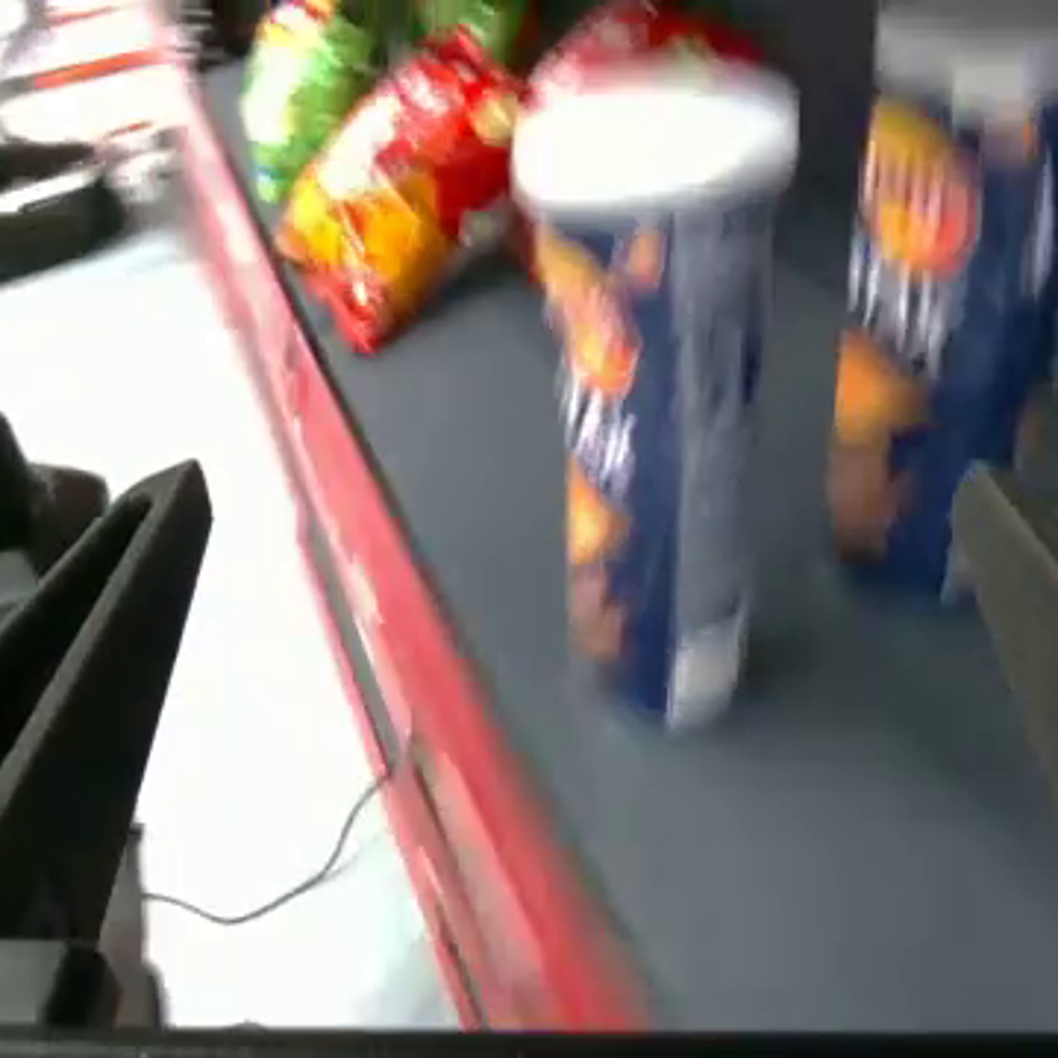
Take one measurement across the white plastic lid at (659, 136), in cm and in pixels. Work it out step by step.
Actual size ~ 7.5 cm
Edges: (517, 151), (797, 123)
Size in the image = sqrt((797 - 517)**2 + (151 - 123)**2) = 281 px
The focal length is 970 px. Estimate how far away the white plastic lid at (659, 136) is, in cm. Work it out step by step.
Depth = focal length * actual size / size in the image = 970 * 7.5 / 281 = 25.9 cm
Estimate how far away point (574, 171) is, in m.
0.254
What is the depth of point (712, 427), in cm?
29.0
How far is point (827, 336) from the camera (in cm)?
49.6
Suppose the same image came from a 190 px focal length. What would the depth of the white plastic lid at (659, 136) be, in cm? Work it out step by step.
Depth = focal length * actual size / size in the image = 190 * 7.5 / 281 = 5.1 cm
